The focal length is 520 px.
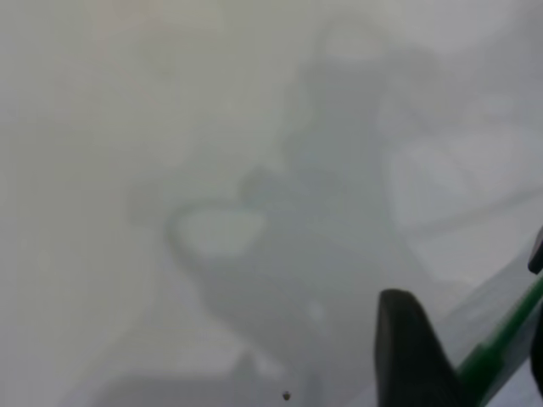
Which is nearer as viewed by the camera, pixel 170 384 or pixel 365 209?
pixel 170 384

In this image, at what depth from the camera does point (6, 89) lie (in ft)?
1.022

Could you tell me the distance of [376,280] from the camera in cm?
30.6

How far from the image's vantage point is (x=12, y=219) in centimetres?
28.1

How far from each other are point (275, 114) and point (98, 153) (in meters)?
0.111

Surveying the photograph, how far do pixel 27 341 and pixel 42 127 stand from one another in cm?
12.3

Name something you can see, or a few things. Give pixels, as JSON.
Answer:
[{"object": "green zipper", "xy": [500, 340]}]

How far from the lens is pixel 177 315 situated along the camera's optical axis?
0.913 feet

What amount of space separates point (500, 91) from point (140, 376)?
0.994ft

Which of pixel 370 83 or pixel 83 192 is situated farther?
pixel 370 83

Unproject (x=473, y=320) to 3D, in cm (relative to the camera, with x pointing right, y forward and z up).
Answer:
(11.5, 30.9, -6.5)

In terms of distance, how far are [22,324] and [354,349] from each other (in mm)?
173

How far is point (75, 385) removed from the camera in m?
0.257

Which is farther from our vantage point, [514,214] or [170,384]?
[514,214]

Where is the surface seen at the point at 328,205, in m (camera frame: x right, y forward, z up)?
(0.032, 0.319, 0.003)

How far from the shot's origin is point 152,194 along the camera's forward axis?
0.987ft

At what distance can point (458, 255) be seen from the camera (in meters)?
0.323

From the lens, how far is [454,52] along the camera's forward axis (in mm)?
379
